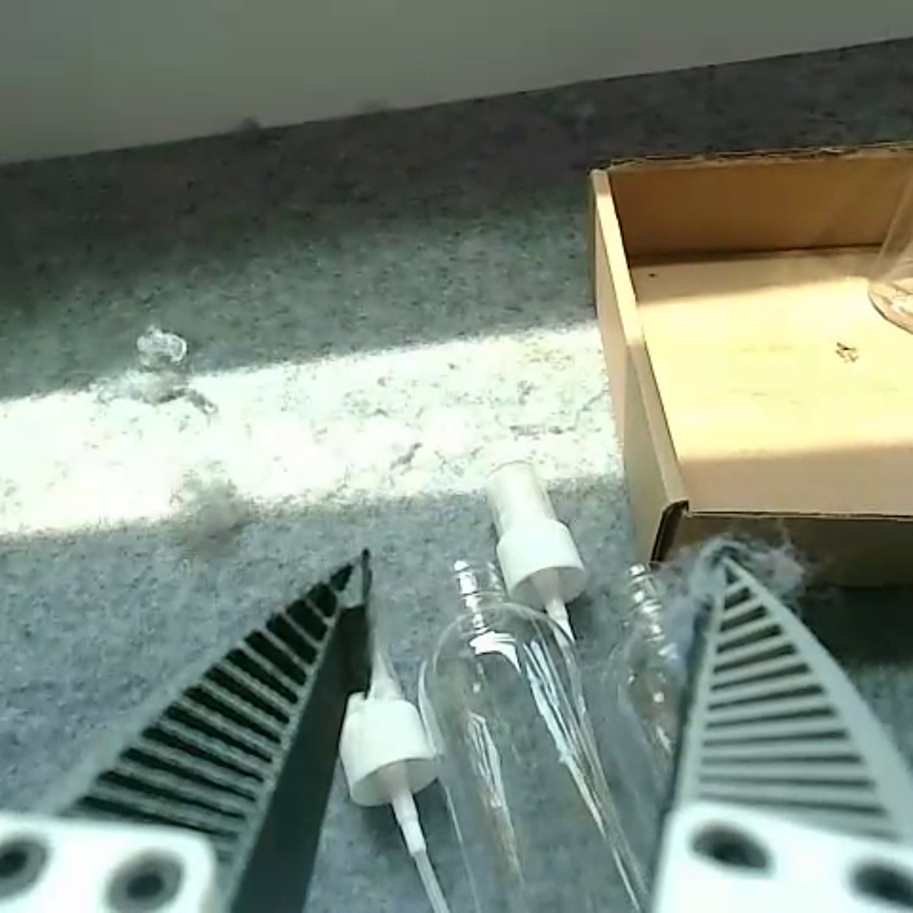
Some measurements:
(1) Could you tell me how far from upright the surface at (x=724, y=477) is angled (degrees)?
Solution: 89 degrees.
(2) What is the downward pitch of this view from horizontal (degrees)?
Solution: 51 degrees.
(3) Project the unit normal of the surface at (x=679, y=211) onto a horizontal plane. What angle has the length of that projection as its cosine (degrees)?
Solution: 7 degrees.
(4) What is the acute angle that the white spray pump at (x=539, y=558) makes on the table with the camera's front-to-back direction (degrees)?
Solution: 16 degrees.
